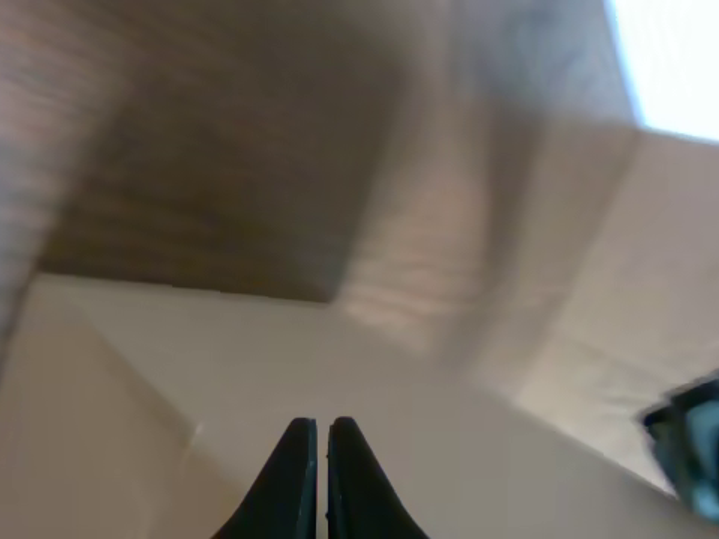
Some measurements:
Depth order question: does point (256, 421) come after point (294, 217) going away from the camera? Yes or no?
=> No
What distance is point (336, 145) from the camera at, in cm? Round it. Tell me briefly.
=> About 26 centimeters from the camera.
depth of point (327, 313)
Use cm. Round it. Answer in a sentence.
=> That's 31 centimeters.
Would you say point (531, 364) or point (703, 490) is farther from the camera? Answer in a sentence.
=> Point (531, 364) is further away.
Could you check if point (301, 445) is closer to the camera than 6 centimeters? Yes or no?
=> No
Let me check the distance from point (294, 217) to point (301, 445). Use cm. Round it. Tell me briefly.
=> Roughly 19 centimeters in a straight line.
